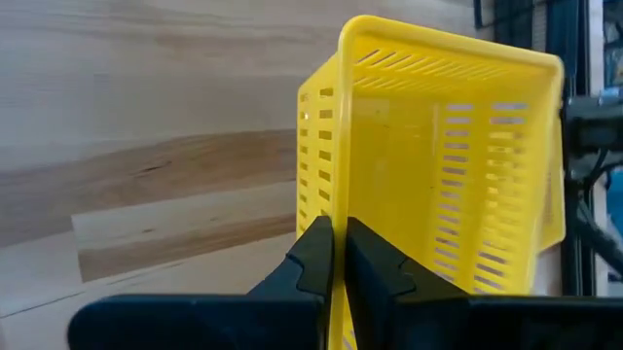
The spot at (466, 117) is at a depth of 7.0 inches.
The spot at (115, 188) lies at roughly 8.3 inches from the camera.
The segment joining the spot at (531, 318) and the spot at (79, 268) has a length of 9.7 inches.
